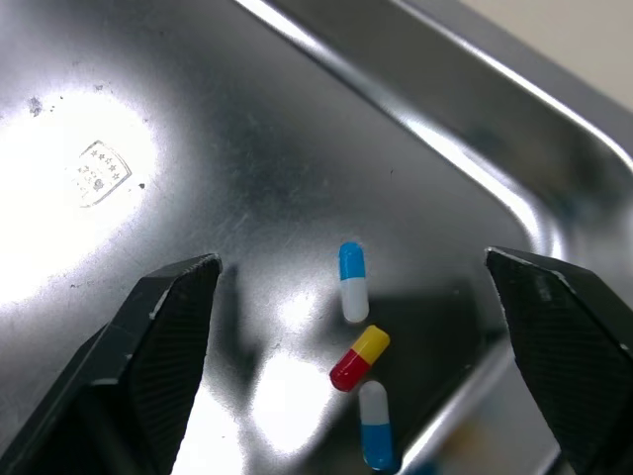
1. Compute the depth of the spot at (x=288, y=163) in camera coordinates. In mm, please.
122 millimetres.
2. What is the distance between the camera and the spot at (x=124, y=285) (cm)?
11.3 centimetres.
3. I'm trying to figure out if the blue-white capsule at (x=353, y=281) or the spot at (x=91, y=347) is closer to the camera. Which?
The spot at (x=91, y=347).
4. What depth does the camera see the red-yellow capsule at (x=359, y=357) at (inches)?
3.9 inches.
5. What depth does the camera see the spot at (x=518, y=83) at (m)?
0.102 metres.
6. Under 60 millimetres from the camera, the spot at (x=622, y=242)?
No.
